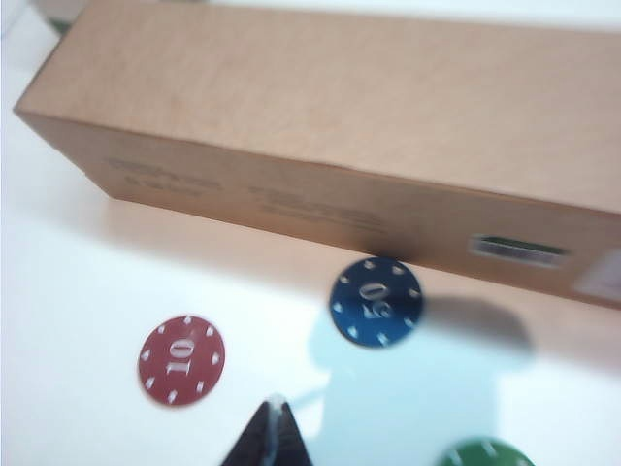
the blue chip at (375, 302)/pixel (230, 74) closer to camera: pixel (230, 74)
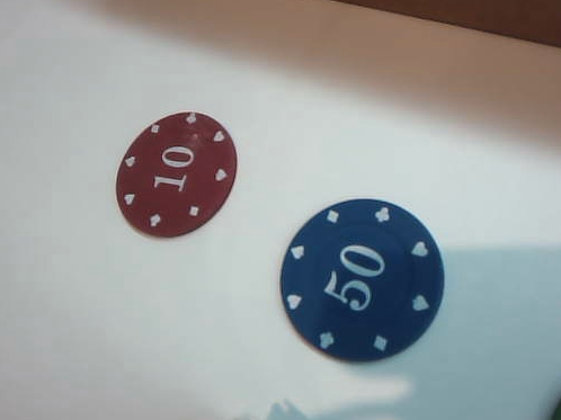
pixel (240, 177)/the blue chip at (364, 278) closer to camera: the blue chip at (364, 278)
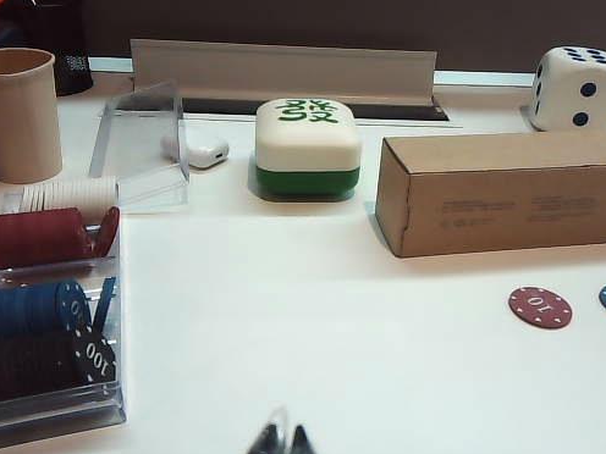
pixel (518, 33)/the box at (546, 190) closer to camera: the box at (546, 190)
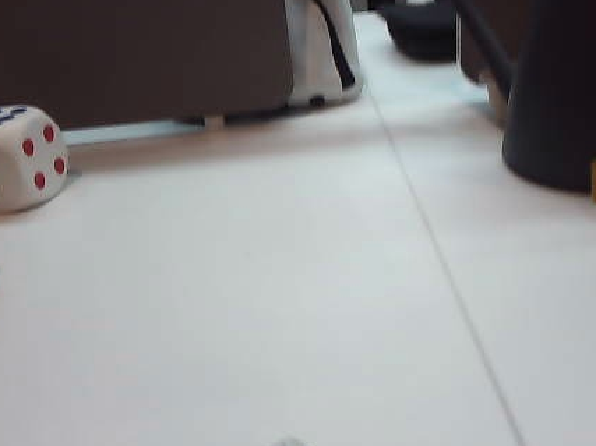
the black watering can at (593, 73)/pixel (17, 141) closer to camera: the black watering can at (593, 73)
